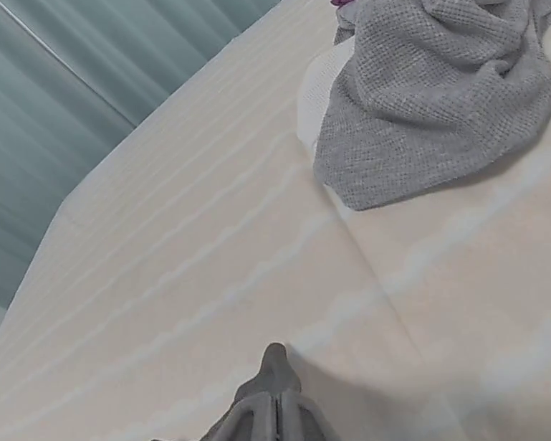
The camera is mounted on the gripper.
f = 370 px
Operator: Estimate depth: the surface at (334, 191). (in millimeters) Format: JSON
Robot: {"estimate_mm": 285}
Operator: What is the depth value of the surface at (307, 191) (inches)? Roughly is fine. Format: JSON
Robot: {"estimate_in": 12}
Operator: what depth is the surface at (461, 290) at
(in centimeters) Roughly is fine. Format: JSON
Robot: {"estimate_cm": 17}
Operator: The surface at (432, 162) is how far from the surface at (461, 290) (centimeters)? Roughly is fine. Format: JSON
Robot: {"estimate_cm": 8}
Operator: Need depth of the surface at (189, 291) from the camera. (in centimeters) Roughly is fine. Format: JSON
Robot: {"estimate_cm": 33}
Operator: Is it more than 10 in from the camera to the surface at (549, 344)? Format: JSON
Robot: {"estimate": false}
